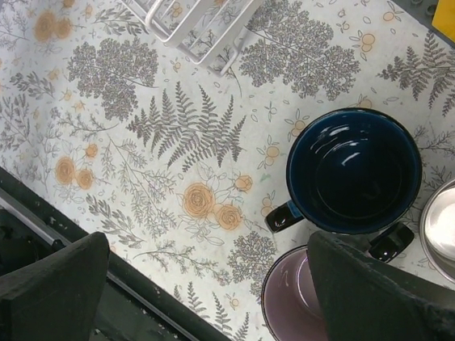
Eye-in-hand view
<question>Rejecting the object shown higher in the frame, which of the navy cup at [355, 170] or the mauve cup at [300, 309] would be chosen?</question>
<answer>the mauve cup</answer>
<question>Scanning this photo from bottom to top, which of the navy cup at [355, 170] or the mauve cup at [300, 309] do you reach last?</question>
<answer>the navy cup</answer>
